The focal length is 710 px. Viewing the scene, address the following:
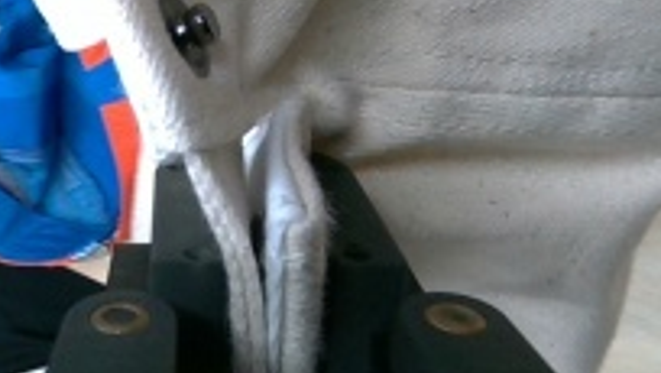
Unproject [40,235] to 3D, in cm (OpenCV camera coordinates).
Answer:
(-15.8, 2.7, 36.4)

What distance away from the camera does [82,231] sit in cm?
36.0

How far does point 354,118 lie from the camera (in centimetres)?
11.8

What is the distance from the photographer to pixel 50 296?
1.686ft

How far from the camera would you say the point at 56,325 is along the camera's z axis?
512 mm

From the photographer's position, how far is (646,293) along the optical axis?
0.862 ft

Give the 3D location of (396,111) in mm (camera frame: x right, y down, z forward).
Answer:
(10, -12, 120)

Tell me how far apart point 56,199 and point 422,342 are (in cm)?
33.9

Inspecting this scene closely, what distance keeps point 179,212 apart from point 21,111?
0.283 m

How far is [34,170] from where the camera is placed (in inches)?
14.05

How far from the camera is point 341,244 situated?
8.4 centimetres

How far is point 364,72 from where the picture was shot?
117 millimetres

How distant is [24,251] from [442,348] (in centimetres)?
33.6

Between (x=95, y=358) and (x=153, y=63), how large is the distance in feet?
0.115

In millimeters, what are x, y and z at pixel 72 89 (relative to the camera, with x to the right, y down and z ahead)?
(-135, -51, 351)

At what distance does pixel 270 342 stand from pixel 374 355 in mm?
12

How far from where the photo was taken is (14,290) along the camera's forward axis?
0.532 meters
